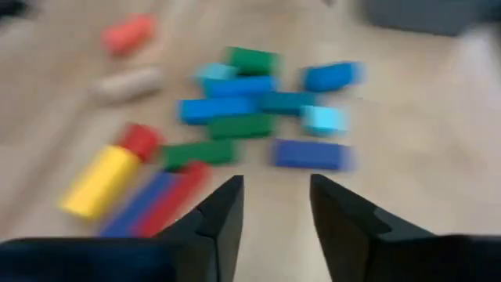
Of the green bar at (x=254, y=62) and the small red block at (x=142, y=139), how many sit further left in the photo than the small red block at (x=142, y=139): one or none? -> None
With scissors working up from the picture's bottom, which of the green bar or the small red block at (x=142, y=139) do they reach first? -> The small red block
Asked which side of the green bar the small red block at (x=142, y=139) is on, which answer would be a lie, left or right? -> Right
